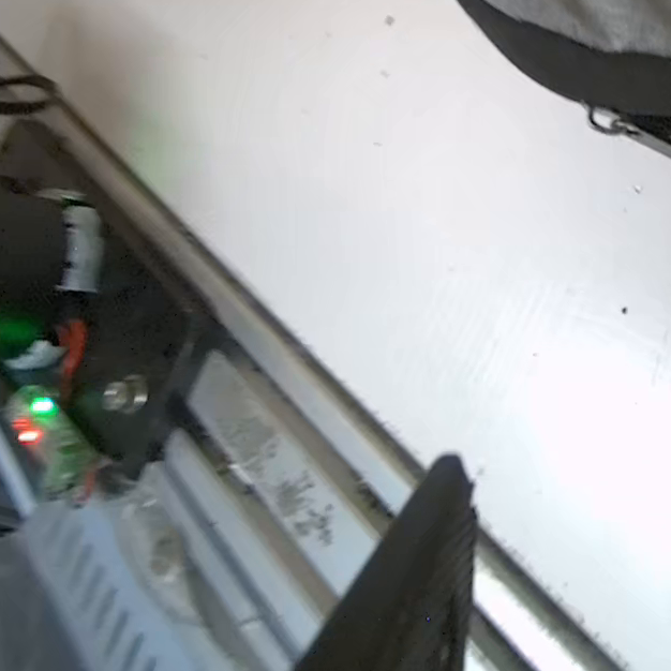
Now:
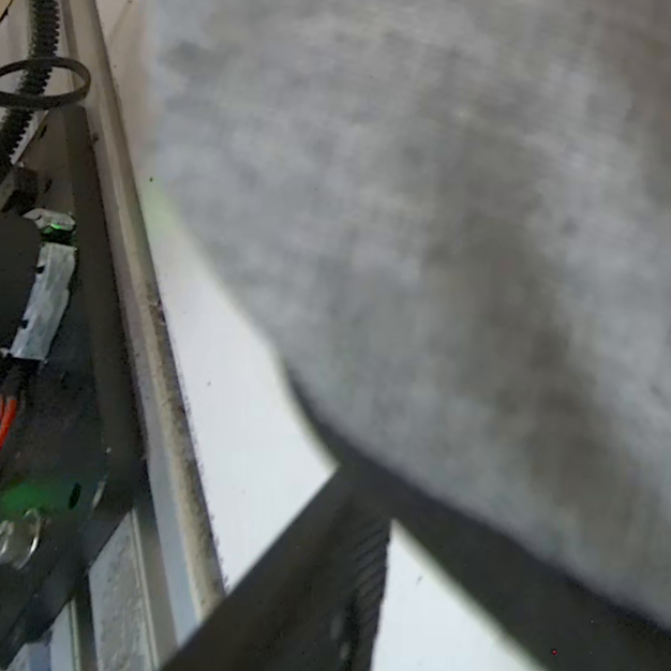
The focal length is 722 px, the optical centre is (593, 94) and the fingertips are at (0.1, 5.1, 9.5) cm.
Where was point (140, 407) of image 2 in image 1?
[197, 288]
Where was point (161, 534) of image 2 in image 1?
[248, 347]
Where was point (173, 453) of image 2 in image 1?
[238, 302]
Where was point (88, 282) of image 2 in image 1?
[117, 228]
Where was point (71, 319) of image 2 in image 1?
[111, 255]
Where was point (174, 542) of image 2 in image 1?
[262, 345]
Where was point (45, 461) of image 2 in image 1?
[124, 349]
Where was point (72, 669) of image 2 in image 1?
[197, 461]
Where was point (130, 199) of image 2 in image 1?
[122, 172]
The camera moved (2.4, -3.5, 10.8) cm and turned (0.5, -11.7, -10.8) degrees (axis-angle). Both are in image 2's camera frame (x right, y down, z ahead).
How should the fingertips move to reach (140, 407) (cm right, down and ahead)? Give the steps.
Same point in image 1: (197, 288)
Lens distortion: small
Without the rotation = (197, 288) rotated by (-0.5, 11.7, 10.8) degrees = (344, 220)
Disparity in x = 344 - 140 = 204 px
Pixels from centre = 344 - 593 = -249 px
Depth = (focal length · move right - pixels from centre · move ahead) / disparity = (722 · 2.4 - (-249) · 10.8) / 204 = (1732.8 - (-2689.2)) / 204 = 4422 / 204 = 21.7 cm
Right of the camera ≈ -13.7 cm
Down from the camera ≈ 8.8 cm
Offset = (right, down, depth) - fingertips = (-13.7, 8.8, 21.7) - (0.1, 5.1, 9.5) = (-13.8, 3.7, 12.2) cm
Between the fingers? no
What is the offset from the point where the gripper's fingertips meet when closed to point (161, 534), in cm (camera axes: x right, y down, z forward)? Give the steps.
Same point in image 1: (248, 347)
Lens distortion: small
Without the rotation = (248, 347) rotated by (-0.5, 11.7, 10.8) degrees = (376, 284)
Disparity in y = 284 - 534 = -250 px
Pixels from centre = 284 - 94 = 190 px
Depth = (focal length · move down - pixels from centre · move ahead) / disparity = (722 · (-3.5) - 190 · 10.8) / (-250) = (-2527 - 2052) / (-250) = -4579 / (-250) = 18.3 cm
Right of the camera ≈ -11.0 cm
Down from the camera ≈ 10.4 cm
Offset = (right, down, depth) - fingertips = (-11.0, 10.4, 18.3) - (0.1, 5.1, 9.5) = (-11.1, 5.3, 8.8) cm
Between the fingers? no
